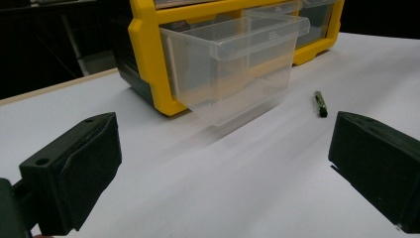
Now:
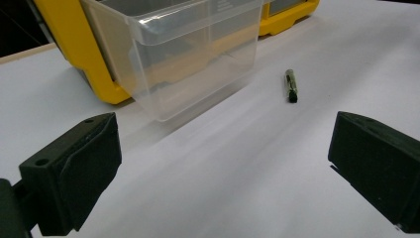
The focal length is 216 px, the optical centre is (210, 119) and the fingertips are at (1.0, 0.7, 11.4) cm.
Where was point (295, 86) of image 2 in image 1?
[324, 103]
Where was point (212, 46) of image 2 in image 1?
[249, 71]
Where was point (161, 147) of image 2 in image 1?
[214, 149]
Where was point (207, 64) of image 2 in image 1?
[244, 87]
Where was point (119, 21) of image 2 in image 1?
[198, 44]
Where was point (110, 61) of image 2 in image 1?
[173, 79]
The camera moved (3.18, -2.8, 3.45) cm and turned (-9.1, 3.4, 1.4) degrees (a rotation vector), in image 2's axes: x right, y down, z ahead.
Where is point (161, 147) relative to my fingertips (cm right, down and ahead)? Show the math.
Match in image 1: (214, 149)
Lens distortion: small
With the camera's turn undone = (214, 149) rotated by (9.1, -3.4, -1.4) degrees = (201, 115)
Shift in x = 201 − 161 = 40 px
Pixels from centre = 201 − 210 = -9 px
Depth = (focal length × move right − pixels from centre × move ahead) / shift = (216 × 3.18 − (-9) × 3.45) / 40 = (686.88 − (-31.05)) / 40 = 717.93 / 40 = 17.9 cm
Right of the camera = (x − centre x) × depth / focal length = (161 − 210) × 17.9 / 216 = -4.1 cm
Down from the camera = (y − centre y) × depth / focal length = (147 − 119) × 17.9 / 216 = 2.3 cm
From the fingertips = (right, down, depth) − fingertips = (-4.1, 2.3, 17.9) − (1.0, 0.7, 11.4) = (-5.1, 1.6, 6.5) cm
Between the fingers? no
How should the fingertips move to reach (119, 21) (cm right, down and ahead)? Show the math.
Match in image 1: (198, 44)
Lens distortion: small
With the camera's turn undone = (198, 44) rotated by (9.1, -3.4, -1.4) degrees = (181, 3)
Shift in x = 181 − 119 = 62 px
Pixels from centre = 181 − 210 = -29 px
Depth = (focal length × move right − pixels from centre × move ahead) / shift = (216 × 3.18 − (-29) × 3.45) / 62 = (686.88 − (-100.05)) / 62 = 786.93 / 62 = 12.7 cm
Right of the camera = (x − centre x) × depth / focal length = (119 − 210) × 12.7 / 216 = -5.4 cm
Down from the camera = (y − centre y) × depth / focal length = (21 − 119) × 12.7 / 216 = -5.8 cm
From the fingertips = (right, down, depth) − fingertips = (-5.4, -5.8, 12.7) − (1.0, 0.7, 11.4) = (-6.4, -6.5, 1.3) cm
Between the fingers? no
